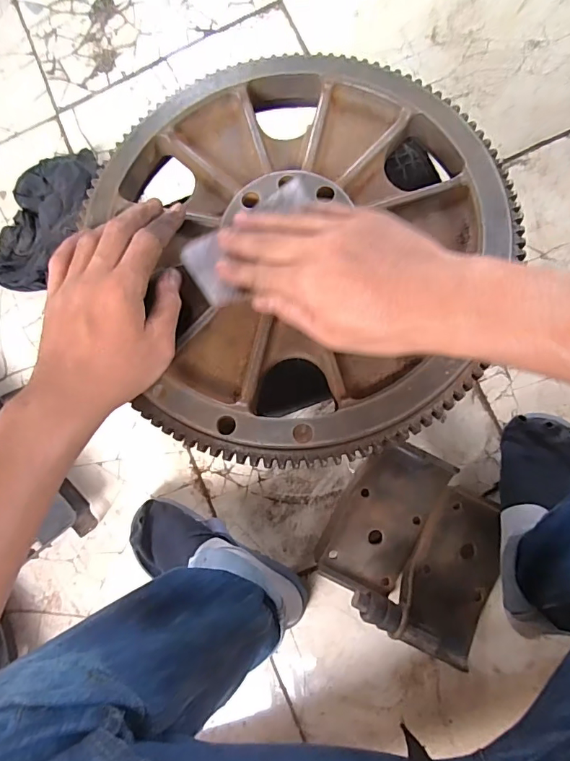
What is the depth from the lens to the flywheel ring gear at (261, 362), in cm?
33.1
